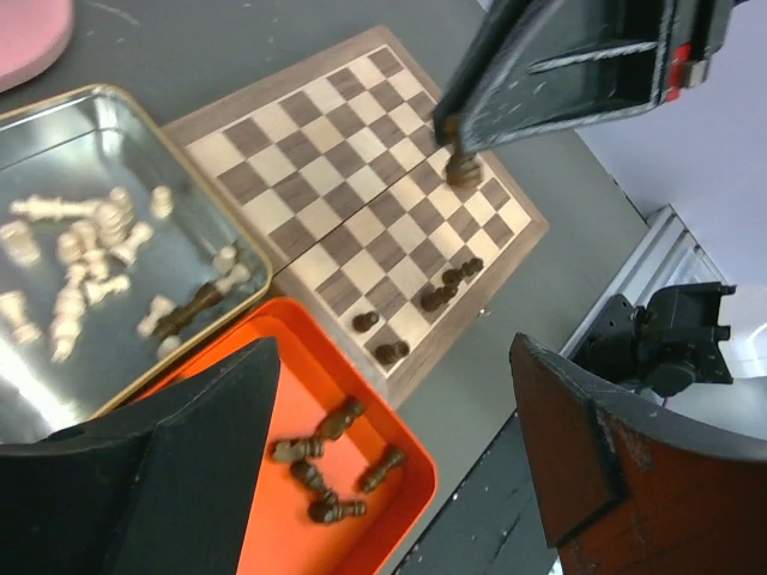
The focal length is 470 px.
the on-screen vertical direction for getting the orange tray at x=283, y=544 to the small dark pawn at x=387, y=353 is up
The way the board at x=328, y=158 must go, vertically in the frame, to land at the orange tray at x=283, y=544 is down.
To line up with the orange tray at x=283, y=544, the gripper should sidestep left.
